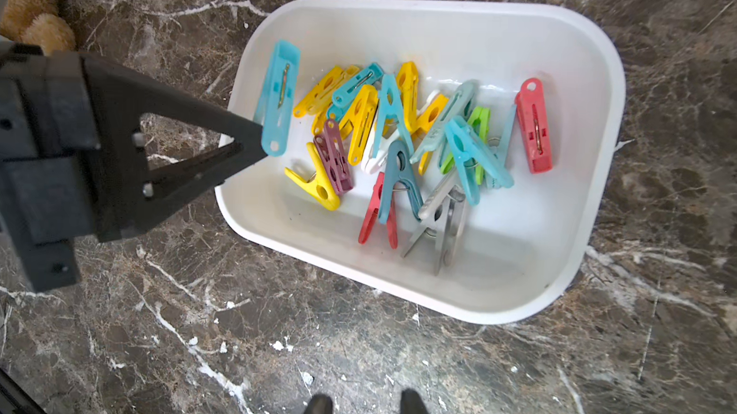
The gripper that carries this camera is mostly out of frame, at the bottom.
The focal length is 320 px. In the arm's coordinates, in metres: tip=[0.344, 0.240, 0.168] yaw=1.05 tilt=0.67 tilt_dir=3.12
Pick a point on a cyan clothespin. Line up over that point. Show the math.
Cyan clothespin: at (278, 89)
Going straight down, the gripper lands at: (439, 324)
Error right in the picture ≈ -0.064 m
Error up in the picture ≈ 0.125 m
Picture right, in the arm's axes = (cos(yaw), sin(yaw)) = (cos(1.05), sin(1.05)) = (0.498, 0.867)
Picture up, in the arm's axes = (-sin(yaw), cos(yaw)) = (-0.867, 0.498)
Move = error right × picture right + error up × picture up = -0.064 × (0.498, 0.867) + 0.125 × (-0.867, 0.498) = (-0.140, 0.007) m
New position = tip + move = (0.344, 0.240) + (-0.140, 0.007) = (0.204, 0.247) m
Length of the move = √((-0.140)² + 0.007²) = 0.140 m
Lined up before moving (within 0.02 m)? 0.140 ≥ 0.02, so no
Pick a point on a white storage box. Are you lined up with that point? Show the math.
White storage box: at (496, 43)
Going straight down, the gripper lands at: (439, 324)
Error right in the picture ≈ 0.045 m
Error up in the picture ≈ 0.169 m
Picture right, in the arm's axes = (cos(yaw), sin(yaw)) = (cos(1.05), sin(1.05)) = (0.498, 0.867)
Picture up, in the arm's axes = (-sin(yaw), cos(yaw)) = (-0.867, 0.498)
Move = error right × picture right + error up × picture up = 0.045 × (0.498, 0.867) + 0.169 × (-0.867, 0.498) = (-0.124, 0.123) m
New position = tip + move = (0.344, 0.240) + (-0.124, 0.123) = (0.220, 0.363) m
Length of the move = √((-0.124)² + 0.123²) = 0.175 m
Lined up (within 0.02 m)? 0.175 ≥ 0.02, so no
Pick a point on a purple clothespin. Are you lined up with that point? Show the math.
Purple clothespin: at (328, 140)
Going straight down, the gripper lands at: (439, 324)
Error right in the picture ≈ -0.080 m
Error up in the picture ≈ 0.134 m
Picture right, in the arm's axes = (cos(yaw), sin(yaw)) = (cos(1.05), sin(1.05)) = (0.498, 0.867)
Picture up, in the arm's axes = (-sin(yaw), cos(yaw)) = (-0.867, 0.498)
Move = error right × picture right + error up × picture up = -0.080 × (0.498, 0.867) + 0.134 × (-0.867, 0.498) = (-0.156, -0.003) m
New position = tip + move = (0.344, 0.240) + (-0.156, -0.003) = (0.188, 0.237) m
Length of the move = √((-0.156)² + (-0.003)²) = 0.156 m
Lined up (within 0.02 m)? 0.156 ≥ 0.02, so no
